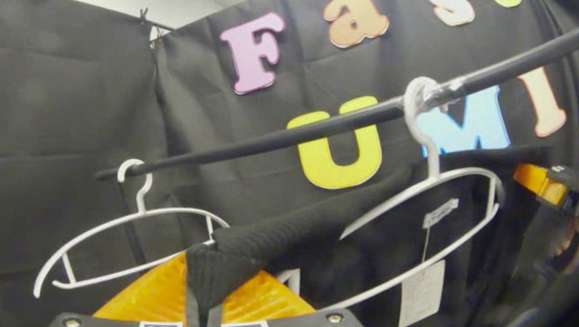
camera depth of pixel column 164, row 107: 116 cm
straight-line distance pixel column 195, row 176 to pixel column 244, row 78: 49 cm
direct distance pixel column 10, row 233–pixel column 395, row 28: 143 cm
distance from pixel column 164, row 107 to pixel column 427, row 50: 109 cm
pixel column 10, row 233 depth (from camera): 51 cm
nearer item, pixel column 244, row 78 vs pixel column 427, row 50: Pixel column 427, row 50
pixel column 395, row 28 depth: 88 cm
